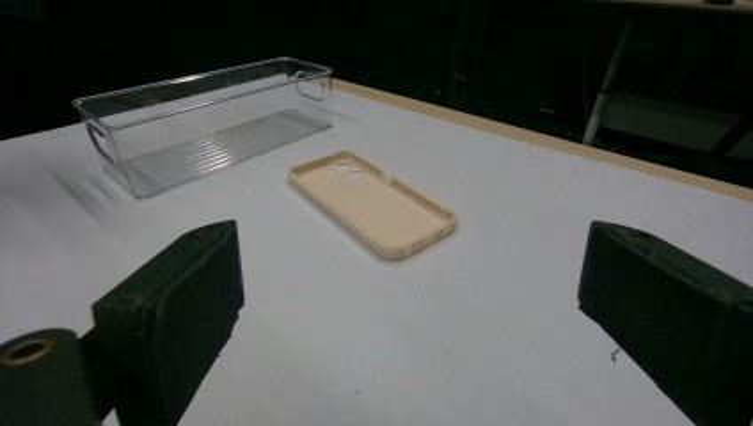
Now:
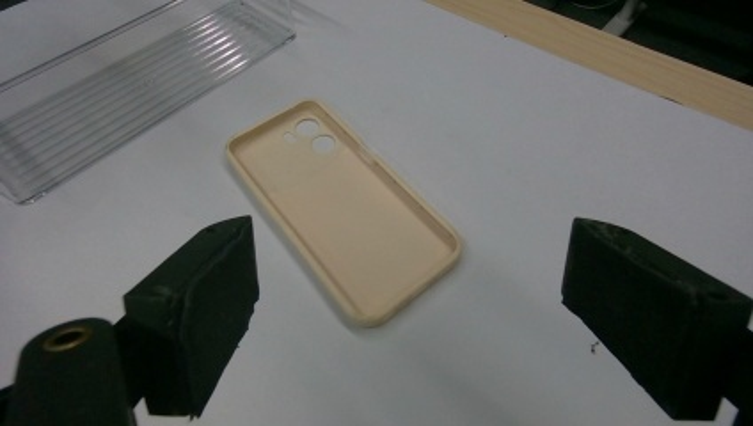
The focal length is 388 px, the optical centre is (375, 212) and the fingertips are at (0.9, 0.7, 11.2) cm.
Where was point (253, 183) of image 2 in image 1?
[307, 190]
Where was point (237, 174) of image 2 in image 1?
[294, 187]
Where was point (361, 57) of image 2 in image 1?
[379, 137]
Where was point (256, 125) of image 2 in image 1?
[309, 162]
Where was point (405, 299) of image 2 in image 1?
[418, 242]
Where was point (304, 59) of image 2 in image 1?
[339, 137]
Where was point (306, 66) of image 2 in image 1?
[341, 141]
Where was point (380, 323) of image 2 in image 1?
[399, 259]
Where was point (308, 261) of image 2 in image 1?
[346, 227]
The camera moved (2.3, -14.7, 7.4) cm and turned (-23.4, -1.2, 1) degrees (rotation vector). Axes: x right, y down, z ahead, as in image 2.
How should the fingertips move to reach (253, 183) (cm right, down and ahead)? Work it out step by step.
In image 1: (307, 190)
Lens distortion: small
Without the rotation = (307, 190) rotated by (23.4, 1.2, -1) degrees = (306, 19)
Disparity in y = 19 - 183 = -164 px
Pixels from centre = 19 - 212 = -193 px
Depth = (focal length × move down - pixels from centre × move ahead) / disparity = (388 × (-14.7) - (-193) × 7.4) / (-164) = (-5703.6 - (-1428.2)) / (-164) = -4275.4 / (-164) = 26.1 cm
Right of the camera = (x - centre x) × depth / focal length = (253 - 375) × 26.1 / 388 = -8.2 cm
Down from the camera = (y - centre y) × depth / focal length = (183 - 212) × 26.1 / 388 = -2.0 cm
Offset = (right, down, depth) - fingertips = (-8.2, -2.0, 26.1) - (0.9, 0.7, 11.2) = (-9.1, -2.7, 14.9) cm
If I closed now, would that point be between the fingertips? no
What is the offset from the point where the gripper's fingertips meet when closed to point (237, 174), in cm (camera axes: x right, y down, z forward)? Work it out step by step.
In image 1: (294, 187)
Lens distortion: small
Without the rotation = (294, 187) rotated by (23.4, 1.2, -1) degrees = (291, 16)
Disparity in y = 16 - 174 = -158 px
Pixels from centre = 16 - 212 = -196 px
Depth = (focal length × move down - pixels from centre × move ahead) / disparity = (388 × (-14.7) - (-196) × 7.4) / (-158) = (-5703.6 - (-1450.4)) / (-158) = -4253.2 / (-158) = 26.9 cm
Right of the camera = (x - centre x) × depth / focal length = (237 - 375) × 26.9 / 388 = -9.6 cm
Down from the camera = (y - centre y) × depth / focal length = (174 - 212) × 26.9 / 388 = -2.6 cm
Offset = (right, down, depth) - fingertips = (-9.6, -2.6, 26.9) - (0.9, 0.7, 11.2) = (-10.5, -3.3, 15.7) cm
If I closed now, would that point be between the fingertips? no
